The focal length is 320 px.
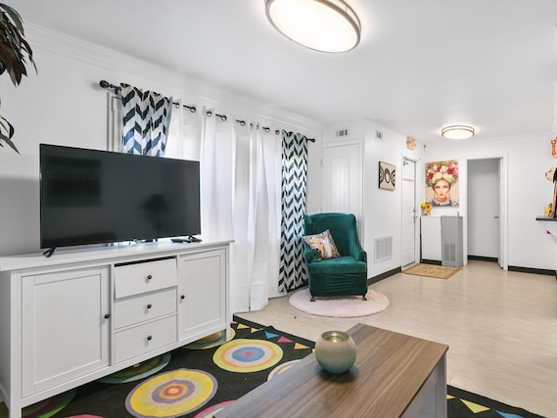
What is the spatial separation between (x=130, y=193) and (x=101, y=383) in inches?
49.9

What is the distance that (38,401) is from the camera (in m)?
1.84

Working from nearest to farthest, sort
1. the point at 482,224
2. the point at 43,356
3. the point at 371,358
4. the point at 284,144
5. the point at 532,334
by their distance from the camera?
the point at 371,358 → the point at 43,356 → the point at 532,334 → the point at 284,144 → the point at 482,224

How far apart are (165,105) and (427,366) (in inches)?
108

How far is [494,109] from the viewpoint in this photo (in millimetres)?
3833

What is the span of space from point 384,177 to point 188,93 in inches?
122

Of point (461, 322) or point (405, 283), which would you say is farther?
point (405, 283)

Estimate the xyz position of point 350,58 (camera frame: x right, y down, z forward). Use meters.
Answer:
(0.60, -1.24, 2.59)

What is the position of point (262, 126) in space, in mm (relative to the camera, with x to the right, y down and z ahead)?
(-183, -990, 3833)

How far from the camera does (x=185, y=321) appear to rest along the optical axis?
2.46 meters

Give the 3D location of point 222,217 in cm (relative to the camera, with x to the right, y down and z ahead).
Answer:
(-57, 9, 331)

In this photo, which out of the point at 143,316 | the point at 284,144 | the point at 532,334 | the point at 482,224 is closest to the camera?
the point at 143,316

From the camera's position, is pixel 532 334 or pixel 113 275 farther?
pixel 532 334

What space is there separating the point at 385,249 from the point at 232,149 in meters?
2.92

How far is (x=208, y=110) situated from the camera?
3263mm

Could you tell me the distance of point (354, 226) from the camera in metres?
4.19

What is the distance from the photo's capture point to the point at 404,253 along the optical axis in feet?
18.4

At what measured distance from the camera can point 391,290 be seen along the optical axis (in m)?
4.25

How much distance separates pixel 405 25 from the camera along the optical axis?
211cm

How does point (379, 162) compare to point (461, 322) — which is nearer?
point (461, 322)

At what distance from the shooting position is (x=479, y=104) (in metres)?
3.66

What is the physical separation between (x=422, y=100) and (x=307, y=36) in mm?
2109

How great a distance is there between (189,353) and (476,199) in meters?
6.30
